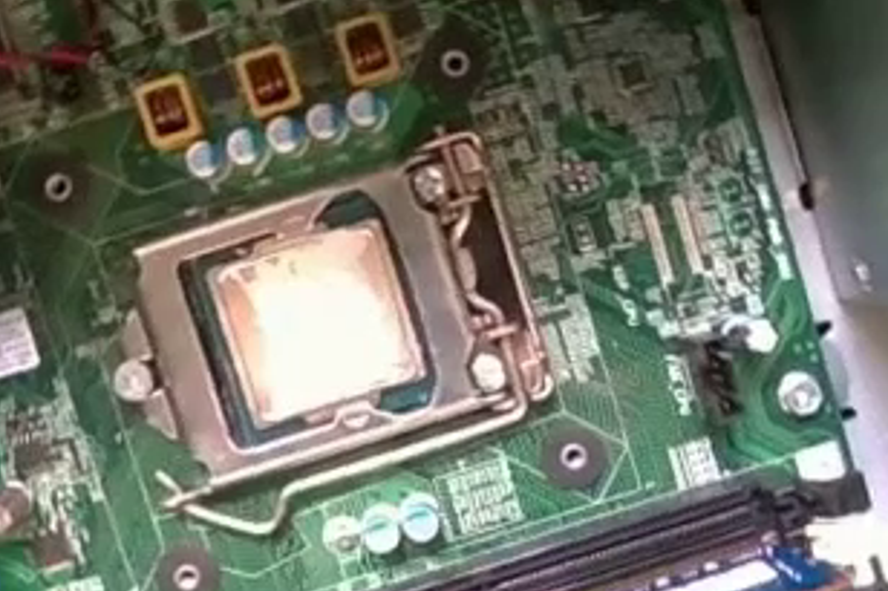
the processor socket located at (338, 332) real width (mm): 51
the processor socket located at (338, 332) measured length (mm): 73
